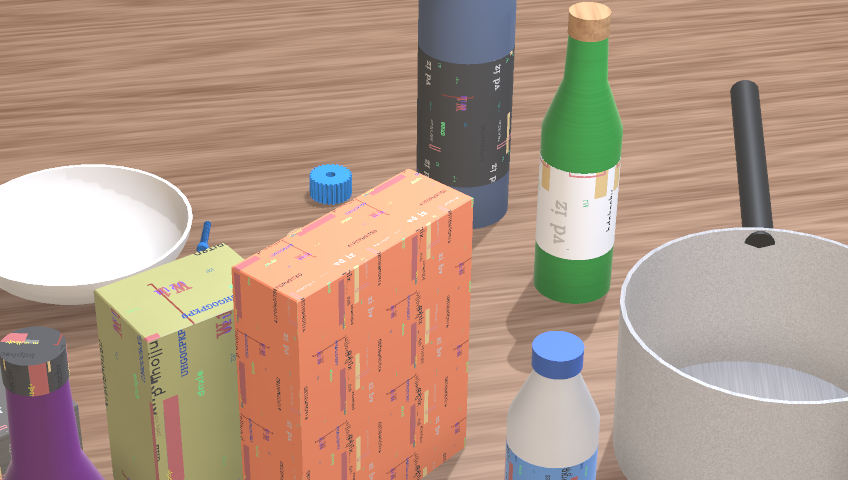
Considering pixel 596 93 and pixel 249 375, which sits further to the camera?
pixel 596 93

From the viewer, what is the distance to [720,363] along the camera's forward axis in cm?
129.5

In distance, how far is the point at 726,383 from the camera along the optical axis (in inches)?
50.20

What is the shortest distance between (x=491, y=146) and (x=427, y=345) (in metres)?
0.321

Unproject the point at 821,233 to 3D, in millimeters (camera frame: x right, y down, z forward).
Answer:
(323, -5, 1453)

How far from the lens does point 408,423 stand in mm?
1150

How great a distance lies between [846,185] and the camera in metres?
1.518

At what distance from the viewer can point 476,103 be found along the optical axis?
54.73 inches

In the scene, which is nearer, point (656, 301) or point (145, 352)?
point (145, 352)

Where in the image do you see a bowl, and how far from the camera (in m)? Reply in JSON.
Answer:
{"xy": [86, 230], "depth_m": 1.434}

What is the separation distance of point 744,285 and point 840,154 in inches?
13.62

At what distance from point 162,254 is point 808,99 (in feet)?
2.067

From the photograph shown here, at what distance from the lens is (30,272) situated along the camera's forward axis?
1384mm

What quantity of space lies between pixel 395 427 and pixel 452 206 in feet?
0.492

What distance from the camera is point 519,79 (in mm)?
1675

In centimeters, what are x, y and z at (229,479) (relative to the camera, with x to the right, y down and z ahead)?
(-12.5, 15.4, 115.3)

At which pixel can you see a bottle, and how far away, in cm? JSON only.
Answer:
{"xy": [579, 168], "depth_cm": 130.0}

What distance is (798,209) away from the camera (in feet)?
4.870

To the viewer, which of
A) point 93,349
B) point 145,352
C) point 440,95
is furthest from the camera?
point 440,95
